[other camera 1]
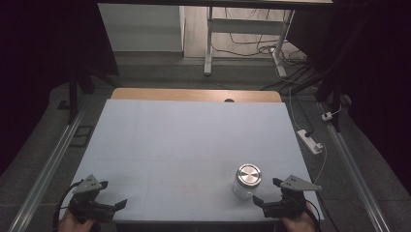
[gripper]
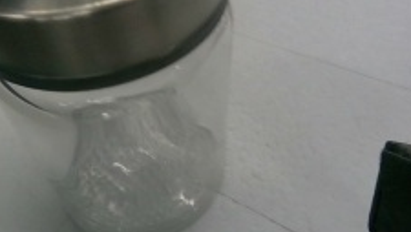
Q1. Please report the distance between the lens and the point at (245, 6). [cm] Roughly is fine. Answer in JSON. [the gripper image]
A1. {"value_cm": 25}

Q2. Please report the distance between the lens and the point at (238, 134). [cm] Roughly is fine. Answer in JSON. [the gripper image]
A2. {"value_cm": 19}

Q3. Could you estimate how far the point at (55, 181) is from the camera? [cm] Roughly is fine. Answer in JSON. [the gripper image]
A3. {"value_cm": 17}

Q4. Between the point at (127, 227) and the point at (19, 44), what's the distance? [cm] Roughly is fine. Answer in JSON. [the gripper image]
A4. {"value_cm": 10}

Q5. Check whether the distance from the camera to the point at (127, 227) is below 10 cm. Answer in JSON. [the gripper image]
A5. {"value": false}

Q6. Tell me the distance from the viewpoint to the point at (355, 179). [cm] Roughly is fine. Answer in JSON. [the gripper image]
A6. {"value_cm": 17}

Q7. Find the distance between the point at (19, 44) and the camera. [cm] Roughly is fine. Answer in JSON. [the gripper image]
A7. {"value_cm": 8}

